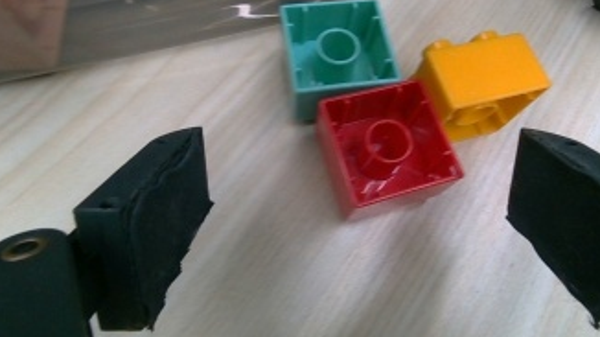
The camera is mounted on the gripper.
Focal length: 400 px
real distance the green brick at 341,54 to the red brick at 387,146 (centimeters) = 3.4
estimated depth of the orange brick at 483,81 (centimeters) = 11.1
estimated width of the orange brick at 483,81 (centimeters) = 3.4
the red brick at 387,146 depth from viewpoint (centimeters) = 11.7
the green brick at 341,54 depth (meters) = 0.130
